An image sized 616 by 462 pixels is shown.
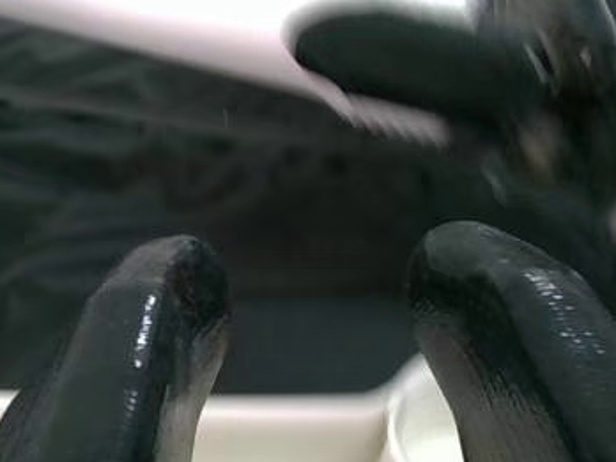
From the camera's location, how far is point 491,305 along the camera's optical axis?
0.074 meters

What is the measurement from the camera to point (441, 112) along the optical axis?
175 mm

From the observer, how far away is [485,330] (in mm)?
76

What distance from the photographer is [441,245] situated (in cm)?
9.2

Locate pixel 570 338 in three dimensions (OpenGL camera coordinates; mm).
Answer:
(24, -10, -67)

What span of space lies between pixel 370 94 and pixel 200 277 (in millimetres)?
102

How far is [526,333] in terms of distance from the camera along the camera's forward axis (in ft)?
0.226

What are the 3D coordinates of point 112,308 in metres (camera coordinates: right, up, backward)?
(-0.020, -0.008, -0.072)

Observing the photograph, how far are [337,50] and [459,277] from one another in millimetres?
105

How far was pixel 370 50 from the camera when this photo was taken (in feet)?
0.569

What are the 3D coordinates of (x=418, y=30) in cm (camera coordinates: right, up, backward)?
(2.6, 4.8, -17.1)

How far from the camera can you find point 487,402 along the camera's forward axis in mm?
78

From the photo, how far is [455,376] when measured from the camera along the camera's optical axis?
0.088 meters

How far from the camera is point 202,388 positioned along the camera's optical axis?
0.089 metres

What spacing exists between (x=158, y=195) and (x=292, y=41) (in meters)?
0.220
